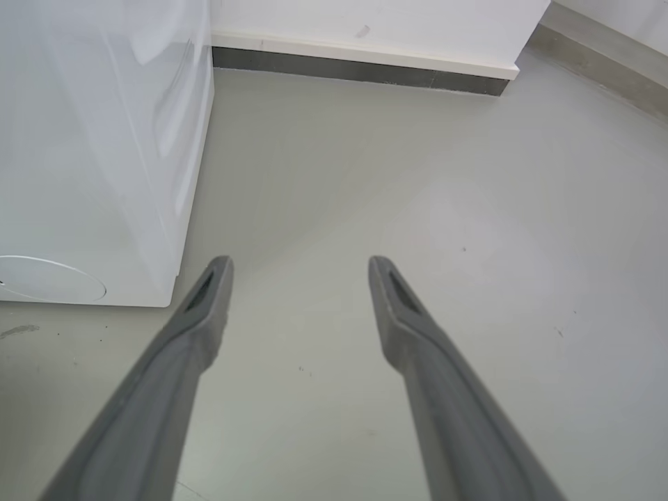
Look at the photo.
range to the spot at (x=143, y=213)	0.286 meters
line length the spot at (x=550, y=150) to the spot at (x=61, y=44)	0.868 meters
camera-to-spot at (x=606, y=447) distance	0.433 meters
